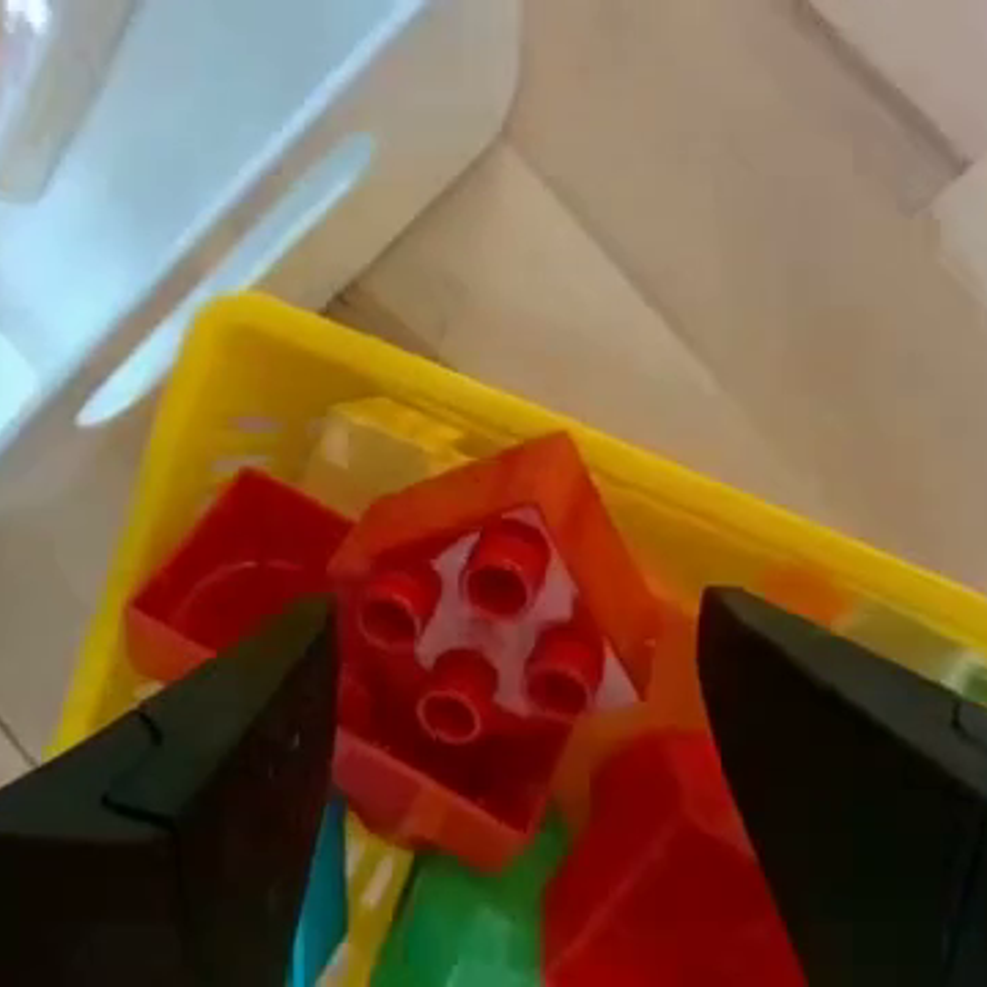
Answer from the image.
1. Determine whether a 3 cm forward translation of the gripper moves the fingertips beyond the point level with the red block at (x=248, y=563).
yes
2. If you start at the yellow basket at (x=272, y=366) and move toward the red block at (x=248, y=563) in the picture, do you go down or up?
down
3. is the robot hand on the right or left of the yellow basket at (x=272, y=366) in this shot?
right
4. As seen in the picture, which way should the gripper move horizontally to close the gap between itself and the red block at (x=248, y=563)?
left
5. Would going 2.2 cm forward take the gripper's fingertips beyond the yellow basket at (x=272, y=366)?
no
